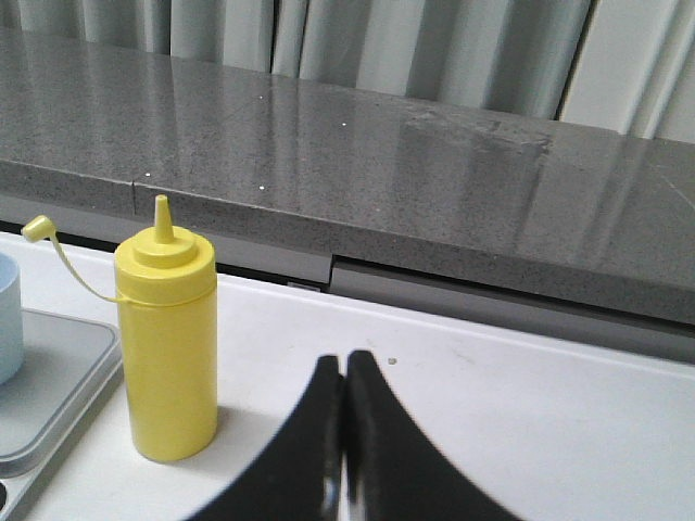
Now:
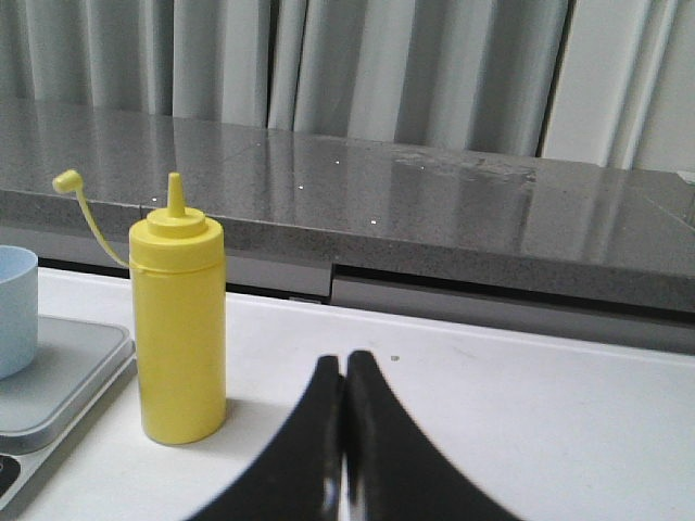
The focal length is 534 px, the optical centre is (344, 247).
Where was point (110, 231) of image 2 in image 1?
[101, 207]
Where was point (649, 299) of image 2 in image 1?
[659, 310]
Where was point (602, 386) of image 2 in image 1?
[600, 401]
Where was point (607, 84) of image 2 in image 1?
[638, 45]
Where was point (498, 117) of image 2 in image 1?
[518, 74]
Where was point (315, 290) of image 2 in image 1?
[314, 276]
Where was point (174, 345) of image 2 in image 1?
[162, 380]
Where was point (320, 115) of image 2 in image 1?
[328, 62]
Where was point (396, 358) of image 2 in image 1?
[394, 361]
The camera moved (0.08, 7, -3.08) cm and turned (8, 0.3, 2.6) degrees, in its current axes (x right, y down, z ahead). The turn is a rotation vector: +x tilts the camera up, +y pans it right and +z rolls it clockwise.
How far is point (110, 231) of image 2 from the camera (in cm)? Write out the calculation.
In image 1: (101, 207)
Lens distortion: small
With the camera's turn undone = (101, 207) rotated by (-8, -0.3, -2.6) degrees = (98, 293)
Disparity in y = 293 - 231 = 62 px
Pixels from centre = 293 - 247 = 46 px
Depth = (focal length × move down - pixels from centre × move ahead) / disparity = (534 × 7 - 46 × (-3.08)) / 62 = (3738 - (-141.68)) / 62 = 3879.68 / 62 = 62.6 cm
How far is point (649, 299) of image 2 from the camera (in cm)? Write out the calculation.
In image 1: (659, 310)
Lens distortion: small
With the camera's turn undone = (659, 310) rotated by (-8, -0.3, -2.6) degrees = (667, 372)
Disparity in y = 372 - 299 = 73 px
Pixels from centre = 372 - 247 = 125 px
Depth = (focal length × move down - pixels from centre × move ahead) / disparity = (534 × 7 - 125 × (-3.08)) / 73 = (3738 - (-385)) / 73 = 4123 / 73 = 56.5 cm
